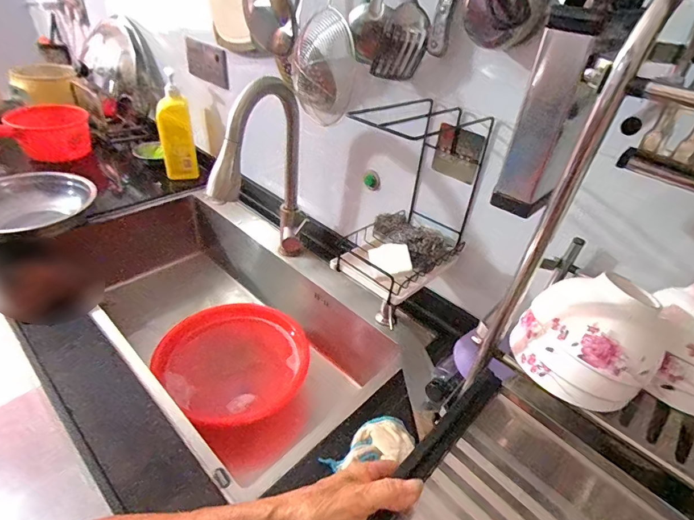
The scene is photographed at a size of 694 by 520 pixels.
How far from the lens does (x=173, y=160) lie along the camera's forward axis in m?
1.13

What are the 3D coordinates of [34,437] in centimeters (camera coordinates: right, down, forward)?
(-102.3, 58.4, 129.9)

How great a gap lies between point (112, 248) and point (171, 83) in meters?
0.45

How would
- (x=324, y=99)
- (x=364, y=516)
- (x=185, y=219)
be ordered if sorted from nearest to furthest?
(x=364, y=516) → (x=324, y=99) → (x=185, y=219)

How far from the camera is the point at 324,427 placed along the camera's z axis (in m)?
0.59

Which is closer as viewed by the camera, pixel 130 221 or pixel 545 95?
pixel 545 95

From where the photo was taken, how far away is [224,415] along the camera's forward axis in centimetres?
72.8

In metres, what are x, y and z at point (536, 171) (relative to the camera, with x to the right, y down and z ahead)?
(0.160, -0.074, 0.333)

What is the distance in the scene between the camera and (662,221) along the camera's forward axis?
531 mm

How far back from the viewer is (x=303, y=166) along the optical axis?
2.704ft

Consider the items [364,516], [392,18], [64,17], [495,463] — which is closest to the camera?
[364,516]

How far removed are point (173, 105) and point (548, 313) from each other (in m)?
1.04

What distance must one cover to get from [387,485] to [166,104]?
3.489 ft

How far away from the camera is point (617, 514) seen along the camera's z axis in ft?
1.83

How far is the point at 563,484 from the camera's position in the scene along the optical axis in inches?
24.05

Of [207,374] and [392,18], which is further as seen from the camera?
[207,374]

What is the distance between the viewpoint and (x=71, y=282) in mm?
998

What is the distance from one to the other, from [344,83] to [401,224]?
0.931 ft

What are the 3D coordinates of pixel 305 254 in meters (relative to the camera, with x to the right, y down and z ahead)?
(-0.098, -0.013, 0.933)

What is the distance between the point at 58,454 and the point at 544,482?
141.9cm

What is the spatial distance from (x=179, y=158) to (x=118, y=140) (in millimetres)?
400

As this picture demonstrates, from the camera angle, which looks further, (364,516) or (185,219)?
(185,219)

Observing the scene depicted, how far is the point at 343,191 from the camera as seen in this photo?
870 millimetres
